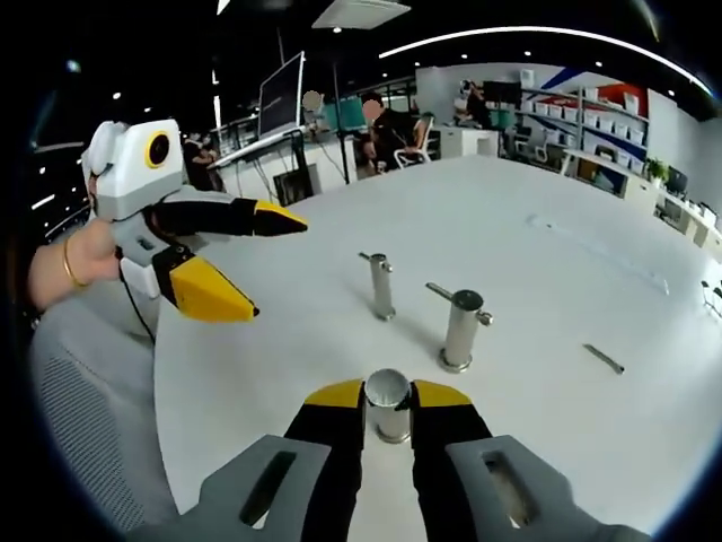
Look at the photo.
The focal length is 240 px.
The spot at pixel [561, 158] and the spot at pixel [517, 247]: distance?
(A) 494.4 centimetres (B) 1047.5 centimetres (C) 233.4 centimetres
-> (A) 494.4 centimetres
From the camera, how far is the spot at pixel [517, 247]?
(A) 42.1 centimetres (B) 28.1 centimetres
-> (B) 28.1 centimetres
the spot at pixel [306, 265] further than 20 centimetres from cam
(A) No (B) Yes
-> (B) Yes
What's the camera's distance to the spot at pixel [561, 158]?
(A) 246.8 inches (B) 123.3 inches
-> (B) 123.3 inches
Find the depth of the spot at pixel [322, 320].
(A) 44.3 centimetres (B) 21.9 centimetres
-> (B) 21.9 centimetres
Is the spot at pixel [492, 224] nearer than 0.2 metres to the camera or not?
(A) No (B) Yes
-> (A) No
